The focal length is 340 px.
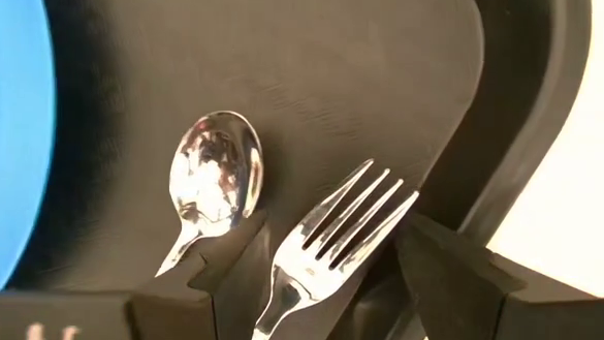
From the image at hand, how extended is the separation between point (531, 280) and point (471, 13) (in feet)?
0.301

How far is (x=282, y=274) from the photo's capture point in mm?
106

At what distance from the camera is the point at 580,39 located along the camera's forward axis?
10.8 centimetres

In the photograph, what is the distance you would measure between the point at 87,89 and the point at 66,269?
79 millimetres

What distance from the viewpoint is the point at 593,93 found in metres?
0.109

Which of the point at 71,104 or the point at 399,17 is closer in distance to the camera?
the point at 399,17

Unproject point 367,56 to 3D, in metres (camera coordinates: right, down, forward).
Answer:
(0.023, -0.041, 0.121)

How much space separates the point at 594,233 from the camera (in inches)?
4.24

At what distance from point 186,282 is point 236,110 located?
0.268 ft

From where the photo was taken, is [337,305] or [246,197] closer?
[246,197]

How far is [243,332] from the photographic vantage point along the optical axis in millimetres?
76

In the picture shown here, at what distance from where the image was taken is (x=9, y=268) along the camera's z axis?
12.4 centimetres

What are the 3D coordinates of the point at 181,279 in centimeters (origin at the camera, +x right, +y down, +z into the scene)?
(-2.3, 2.0, 6.3)

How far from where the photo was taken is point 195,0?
0.431 ft

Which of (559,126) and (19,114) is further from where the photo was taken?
(19,114)

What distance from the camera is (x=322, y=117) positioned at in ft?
0.409

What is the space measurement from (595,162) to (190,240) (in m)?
0.135

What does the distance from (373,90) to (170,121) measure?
3.15 inches

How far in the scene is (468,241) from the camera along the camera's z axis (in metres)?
0.081

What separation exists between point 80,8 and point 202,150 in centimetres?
9.4

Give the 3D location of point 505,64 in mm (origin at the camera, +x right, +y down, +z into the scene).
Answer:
(68, -35, 113)
